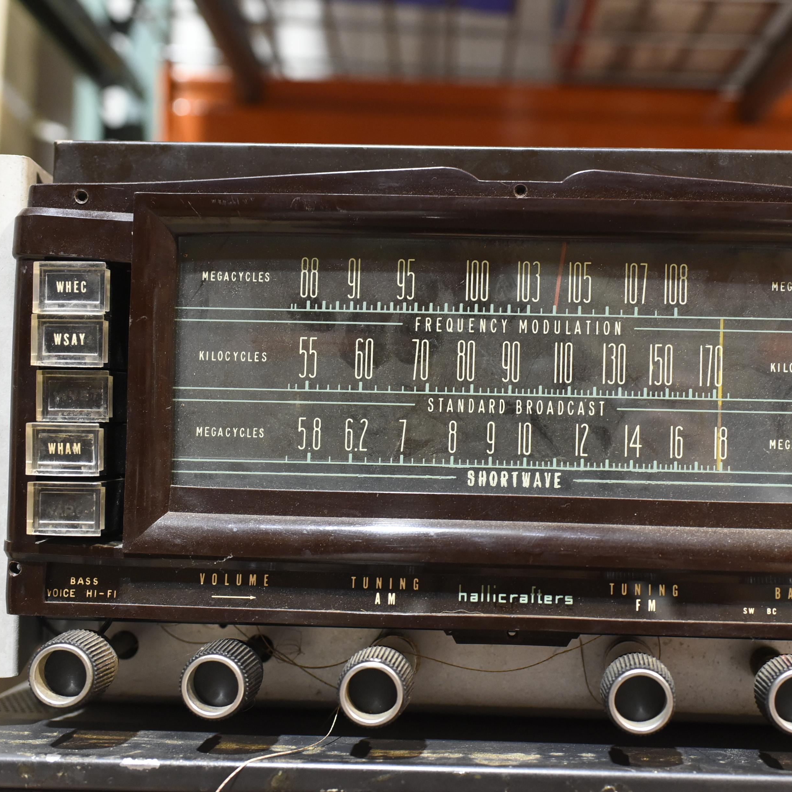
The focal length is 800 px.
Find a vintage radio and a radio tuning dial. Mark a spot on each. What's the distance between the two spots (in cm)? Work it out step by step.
Vintage radio: at (520, 437), depth ≈ 29.7 cm
Radio tuning dial: at (222, 678), depth ≈ 28.4 cm
Difference across the image ≈ 13.6 cm
Depth difference = 29.7 − 28.4 = 1.3 cm
Distance = √(difference across the image² + depth difference²) = √(13.6² + 1.3²) = 13.7 cm
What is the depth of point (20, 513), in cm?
29.0
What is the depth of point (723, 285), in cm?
29.7
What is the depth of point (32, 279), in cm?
29.1
